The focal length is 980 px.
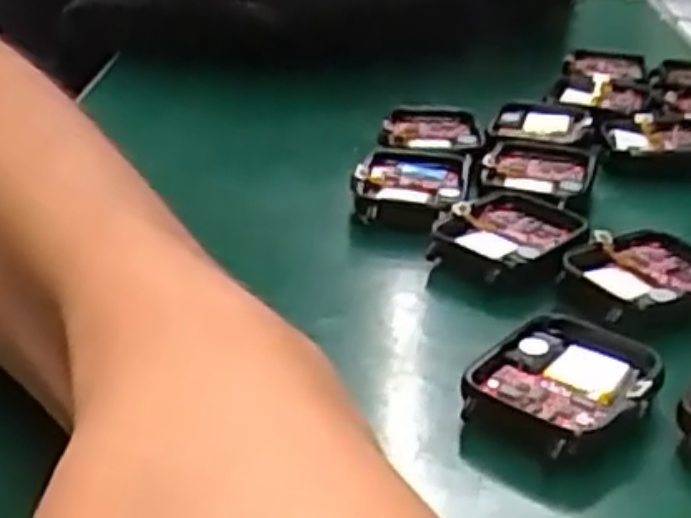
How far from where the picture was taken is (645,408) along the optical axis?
0.218m

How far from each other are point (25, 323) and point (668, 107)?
28.3 centimetres

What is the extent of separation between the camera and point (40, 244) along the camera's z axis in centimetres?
19.2

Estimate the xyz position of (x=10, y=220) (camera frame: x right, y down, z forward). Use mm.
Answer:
(-69, -8, 203)

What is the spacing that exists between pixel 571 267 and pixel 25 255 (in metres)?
0.150

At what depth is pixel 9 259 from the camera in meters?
0.203

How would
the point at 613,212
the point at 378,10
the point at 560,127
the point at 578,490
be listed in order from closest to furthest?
the point at 578,490, the point at 613,212, the point at 560,127, the point at 378,10

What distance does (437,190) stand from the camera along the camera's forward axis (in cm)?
32.7

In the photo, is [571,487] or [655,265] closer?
[571,487]

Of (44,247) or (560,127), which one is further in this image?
(560,127)

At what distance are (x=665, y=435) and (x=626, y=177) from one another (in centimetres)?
15.4

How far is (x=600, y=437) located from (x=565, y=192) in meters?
0.130

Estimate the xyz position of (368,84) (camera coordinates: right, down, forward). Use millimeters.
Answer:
(12, -88, 492)

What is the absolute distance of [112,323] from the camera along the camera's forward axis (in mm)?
165

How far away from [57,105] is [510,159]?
0.157m

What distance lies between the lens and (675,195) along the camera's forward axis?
1.158 feet

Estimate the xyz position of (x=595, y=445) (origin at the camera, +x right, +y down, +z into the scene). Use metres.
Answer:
(0.054, 0.040, 0.211)

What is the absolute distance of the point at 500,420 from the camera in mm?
218

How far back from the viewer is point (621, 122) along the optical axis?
1.234 ft

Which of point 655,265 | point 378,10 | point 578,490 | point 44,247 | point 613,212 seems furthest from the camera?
point 378,10

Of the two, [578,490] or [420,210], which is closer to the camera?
[578,490]

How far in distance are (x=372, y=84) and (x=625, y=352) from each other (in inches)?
11.09

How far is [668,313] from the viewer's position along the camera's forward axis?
0.263m
